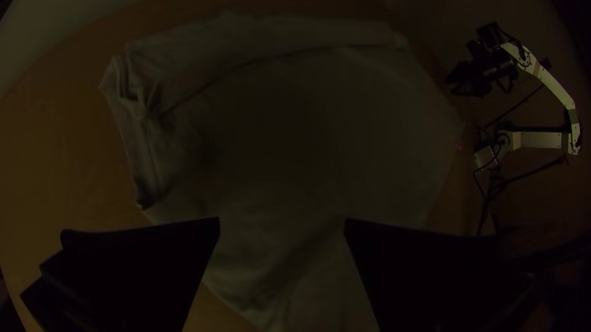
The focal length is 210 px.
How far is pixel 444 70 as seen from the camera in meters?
0.526

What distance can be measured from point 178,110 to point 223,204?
0.113 metres

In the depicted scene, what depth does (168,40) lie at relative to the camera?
23.8 cm

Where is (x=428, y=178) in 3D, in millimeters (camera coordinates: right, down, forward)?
(228, 16, 276)

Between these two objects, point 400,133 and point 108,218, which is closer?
point 108,218

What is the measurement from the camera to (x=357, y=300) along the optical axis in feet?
0.586

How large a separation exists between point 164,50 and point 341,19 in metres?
0.403

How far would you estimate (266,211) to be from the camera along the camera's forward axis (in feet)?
0.626

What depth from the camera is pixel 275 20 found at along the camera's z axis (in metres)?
0.318

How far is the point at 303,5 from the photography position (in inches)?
14.93

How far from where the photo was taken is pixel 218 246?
0.166 meters

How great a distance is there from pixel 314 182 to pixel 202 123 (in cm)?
13.0

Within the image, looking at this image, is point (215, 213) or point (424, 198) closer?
point (215, 213)

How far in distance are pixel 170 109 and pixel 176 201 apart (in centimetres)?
10.2

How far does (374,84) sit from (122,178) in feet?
1.250

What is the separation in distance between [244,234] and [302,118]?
14.5cm

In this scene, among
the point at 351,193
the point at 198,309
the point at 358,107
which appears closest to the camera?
the point at 198,309

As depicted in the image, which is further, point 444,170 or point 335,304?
point 444,170

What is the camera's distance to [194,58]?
0.236 meters

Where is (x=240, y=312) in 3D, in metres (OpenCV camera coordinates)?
(-0.035, 0.123, 0.149)

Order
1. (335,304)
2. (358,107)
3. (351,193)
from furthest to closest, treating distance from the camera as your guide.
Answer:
(358,107), (351,193), (335,304)

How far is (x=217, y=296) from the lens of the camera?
0.491ft

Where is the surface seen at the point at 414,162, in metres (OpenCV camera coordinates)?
(0.201, -0.010, 0.279)
